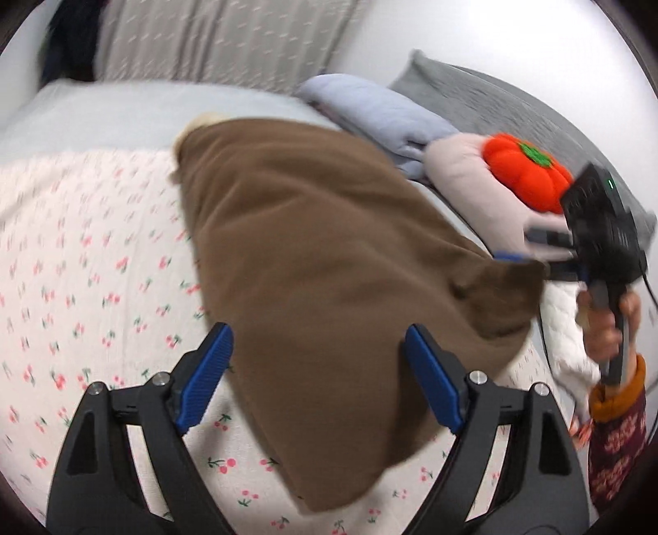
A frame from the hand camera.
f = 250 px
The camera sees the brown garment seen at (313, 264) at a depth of 13.8 cm.
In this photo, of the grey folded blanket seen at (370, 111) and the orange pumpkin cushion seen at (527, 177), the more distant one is the grey folded blanket.
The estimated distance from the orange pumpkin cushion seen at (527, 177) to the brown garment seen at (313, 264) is 70.9 cm.
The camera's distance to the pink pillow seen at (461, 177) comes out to 60.7 cm.
